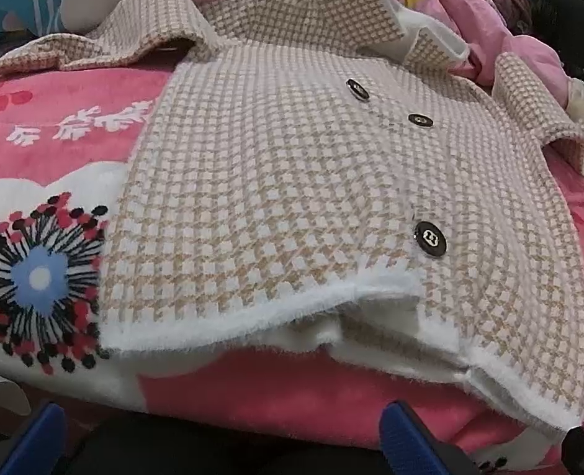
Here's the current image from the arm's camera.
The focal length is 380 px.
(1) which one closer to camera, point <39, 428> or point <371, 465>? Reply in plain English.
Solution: Pretty sure it's point <39, 428>.
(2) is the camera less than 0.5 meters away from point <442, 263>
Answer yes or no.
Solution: yes
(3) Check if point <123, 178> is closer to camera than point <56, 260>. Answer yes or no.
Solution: no
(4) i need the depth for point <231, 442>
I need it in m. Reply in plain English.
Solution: 0.22 meters, roughly.
